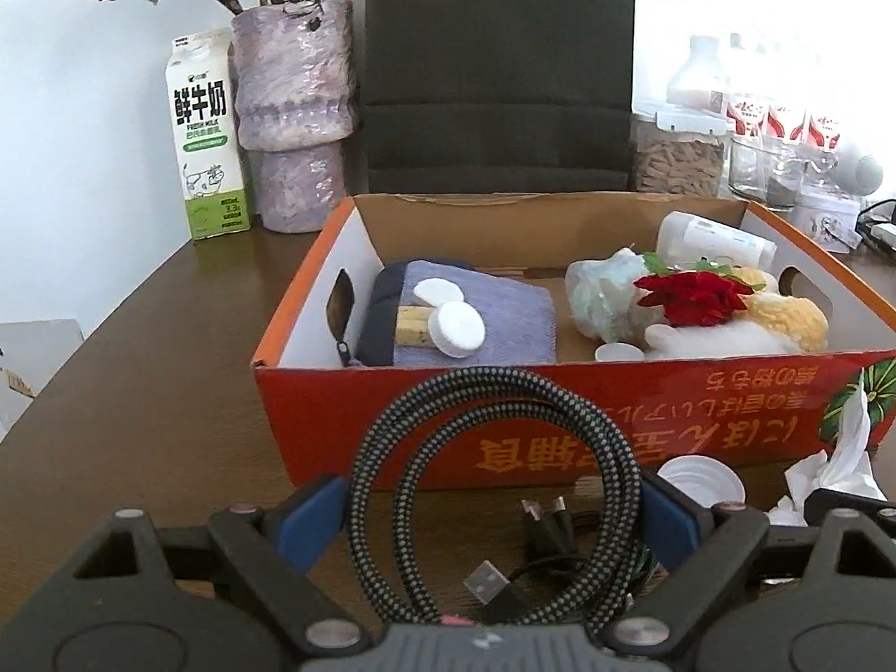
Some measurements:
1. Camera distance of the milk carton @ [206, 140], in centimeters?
From where the picture was taken, the milk carton @ [206, 140] is about 47.1 centimeters away.
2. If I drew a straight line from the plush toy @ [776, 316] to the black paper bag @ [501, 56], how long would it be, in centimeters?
The 3D distance between the plush toy @ [776, 316] and the black paper bag @ [501, 56] comes to 34.4 centimeters.
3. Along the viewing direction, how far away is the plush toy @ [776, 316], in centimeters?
The plush toy @ [776, 316] appears at a camera distance of 25.4 centimeters.
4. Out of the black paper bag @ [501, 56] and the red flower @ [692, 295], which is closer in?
Of the black paper bag @ [501, 56] and the red flower @ [692, 295], nearest the camera position is the red flower.
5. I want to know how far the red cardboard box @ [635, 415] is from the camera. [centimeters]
The depth of the red cardboard box @ [635, 415] is 20.9 centimeters.
